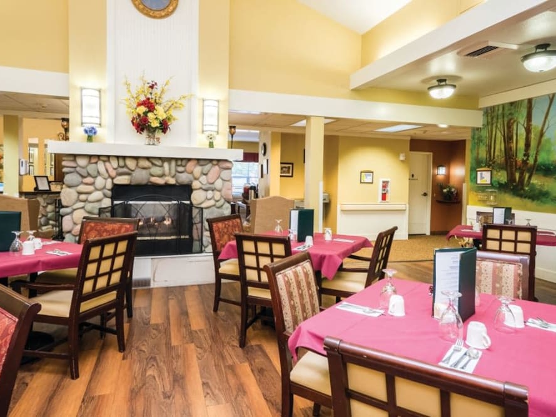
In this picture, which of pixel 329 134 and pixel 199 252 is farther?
pixel 329 134

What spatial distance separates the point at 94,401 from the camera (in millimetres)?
2235

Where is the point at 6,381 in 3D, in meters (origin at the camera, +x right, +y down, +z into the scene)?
(-0.83, 0.53, 1.12)

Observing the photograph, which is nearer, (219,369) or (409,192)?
(219,369)

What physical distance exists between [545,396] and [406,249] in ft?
22.3

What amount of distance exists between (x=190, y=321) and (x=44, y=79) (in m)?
3.52

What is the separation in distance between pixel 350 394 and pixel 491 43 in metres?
4.10

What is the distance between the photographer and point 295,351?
1.66 meters

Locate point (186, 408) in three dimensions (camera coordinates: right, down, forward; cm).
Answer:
(-54, 118, 220)

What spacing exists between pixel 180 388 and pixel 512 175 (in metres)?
5.89

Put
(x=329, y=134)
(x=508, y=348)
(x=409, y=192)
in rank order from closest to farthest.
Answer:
(x=508, y=348), (x=329, y=134), (x=409, y=192)

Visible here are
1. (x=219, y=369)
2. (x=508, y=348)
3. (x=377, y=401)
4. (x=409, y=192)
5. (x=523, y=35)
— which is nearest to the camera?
(x=377, y=401)

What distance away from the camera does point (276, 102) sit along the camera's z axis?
549 cm

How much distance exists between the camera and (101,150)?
4.40 m

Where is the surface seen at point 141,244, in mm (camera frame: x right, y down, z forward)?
(-1817, 481, 4915)

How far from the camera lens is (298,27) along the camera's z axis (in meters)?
5.63

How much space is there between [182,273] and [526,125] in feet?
18.1

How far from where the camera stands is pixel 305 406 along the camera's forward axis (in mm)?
2286

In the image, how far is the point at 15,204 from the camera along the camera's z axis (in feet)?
16.1

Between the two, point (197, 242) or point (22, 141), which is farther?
point (22, 141)

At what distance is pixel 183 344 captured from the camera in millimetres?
3043

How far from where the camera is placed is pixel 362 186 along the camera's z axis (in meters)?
8.57

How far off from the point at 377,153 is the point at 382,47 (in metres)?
3.46
